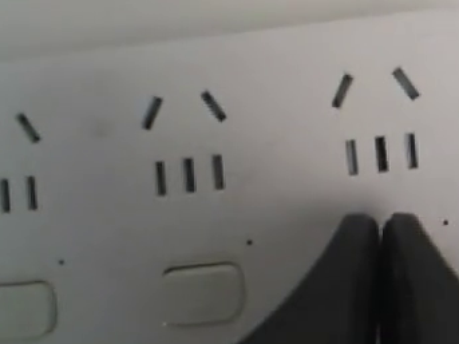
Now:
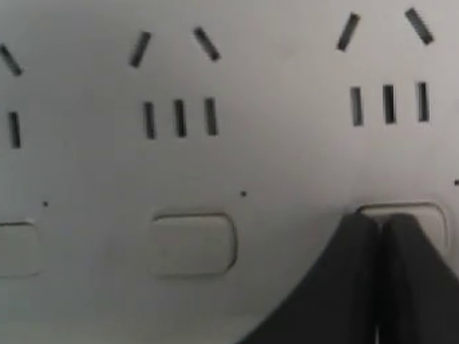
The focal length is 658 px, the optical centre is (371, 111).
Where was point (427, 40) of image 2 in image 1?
[221, 118]
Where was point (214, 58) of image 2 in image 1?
[35, 140]
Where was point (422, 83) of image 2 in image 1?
[217, 156]
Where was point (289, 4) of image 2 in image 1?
[101, 91]
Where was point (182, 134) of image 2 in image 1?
[7, 210]
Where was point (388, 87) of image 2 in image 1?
[189, 160]
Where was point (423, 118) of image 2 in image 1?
[219, 186]
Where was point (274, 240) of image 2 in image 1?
[90, 304]
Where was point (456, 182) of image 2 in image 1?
[249, 242]
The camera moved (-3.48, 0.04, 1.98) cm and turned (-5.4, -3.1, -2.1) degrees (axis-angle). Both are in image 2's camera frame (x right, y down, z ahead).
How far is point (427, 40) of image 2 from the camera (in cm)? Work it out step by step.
Same point in image 1: (221, 118)
Lens distortion: small
With the camera's turn undone = (221, 118) rotated by (5.4, 3.1, 2.1) degrees = (259, 51)
Disparity in x = 259 - 427 = -168 px
Pixels from centre = 259 - 371 = -112 px
Depth = (focal length × move right - pixels from centre × move ahead) / disparity = (658 × (-3.48) - (-112) × 1.98) / (-168) = (-2289.84 - (-221.76)) / (-168) = -2068.08 / (-168) = 12.3 cm
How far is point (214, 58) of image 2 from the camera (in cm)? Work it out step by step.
Same point in image 1: (35, 140)
Lens distortion: small
With the camera's turn undone = (35, 140) rotated by (5.4, 3.1, 2.1) degrees = (79, 67)
Disparity in x = 79 - 214 = -135 px
Pixels from centre = 79 - 371 = -292 px
Depth = (focal length × move right - pixels from centre × move ahead) / disparity = (658 × (-3.48) - (-292) × 1.98) / (-135) = (-2289.84 - (-578.16)) / (-135) = -1711.68 / (-135) = 12.7 cm
